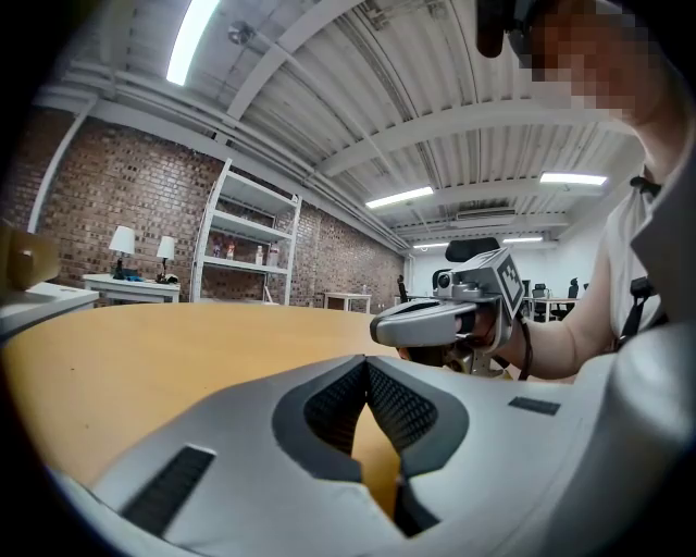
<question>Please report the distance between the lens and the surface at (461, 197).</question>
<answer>272.6 cm</answer>
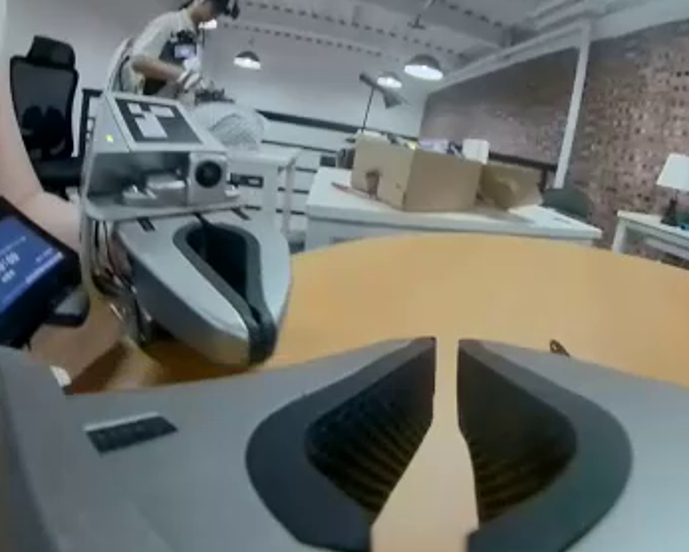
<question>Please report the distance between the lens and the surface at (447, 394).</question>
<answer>19.4 cm</answer>
